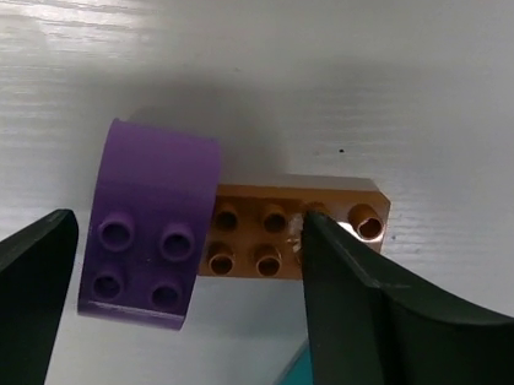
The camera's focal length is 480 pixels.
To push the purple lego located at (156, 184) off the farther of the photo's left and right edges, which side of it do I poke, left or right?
left
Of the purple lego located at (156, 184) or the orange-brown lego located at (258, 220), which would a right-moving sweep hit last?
the orange-brown lego
